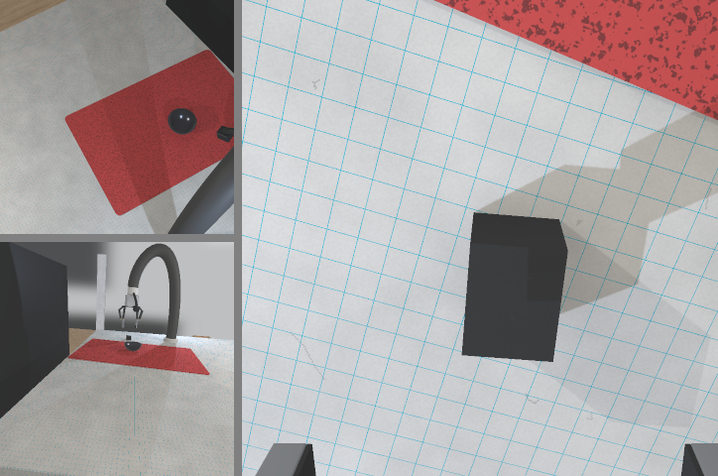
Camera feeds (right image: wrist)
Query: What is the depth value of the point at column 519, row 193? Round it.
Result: 0.19 m.
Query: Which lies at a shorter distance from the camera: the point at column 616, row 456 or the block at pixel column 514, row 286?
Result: The block at pixel column 514, row 286.
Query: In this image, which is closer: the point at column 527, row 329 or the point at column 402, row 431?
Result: The point at column 527, row 329.
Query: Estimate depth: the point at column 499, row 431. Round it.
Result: 0.22 m.
